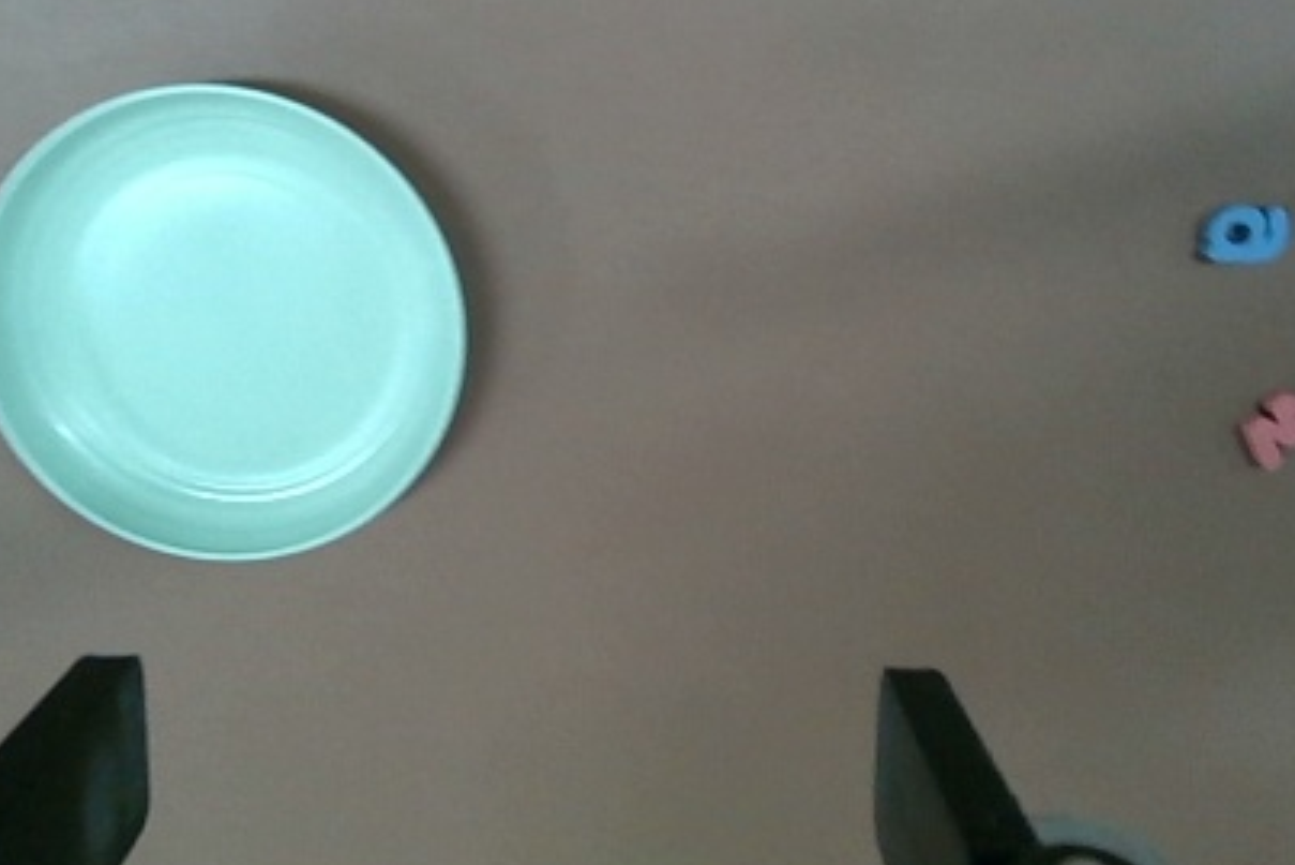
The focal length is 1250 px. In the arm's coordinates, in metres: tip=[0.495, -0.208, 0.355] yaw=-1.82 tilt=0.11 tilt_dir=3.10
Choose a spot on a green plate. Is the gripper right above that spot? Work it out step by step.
Green plate: at (220, 310)
Spot straight below the gripper: (547, 239)
Offset right in the picture ≈ -0.137 m
Offset up in the picture ≈ -0.027 m
Picture right, in the arm's axes = (cos(yaw), sin(yaw)) = (cos(-1.82), sin(-1.82)) = (-0.247, -0.969)
Picture up, in the arm's axes = (-sin(yaw), cos(yaw)) = (0.969, -0.247)
Move = offset right × picture right + offset up × picture up = -0.137 × (-0.247, -0.969) + (-0.027) × (0.969, -0.247) = (0.008, 0.139) m
New position = tip + move = (0.495, -0.208) + (0.008, 0.139) = (0.503, -0.069) m
Distance to move = √(0.008² + 0.139²) = 0.139 m
Lined up (within 0.02 m)? 0.139 ≥ 0.02, so no
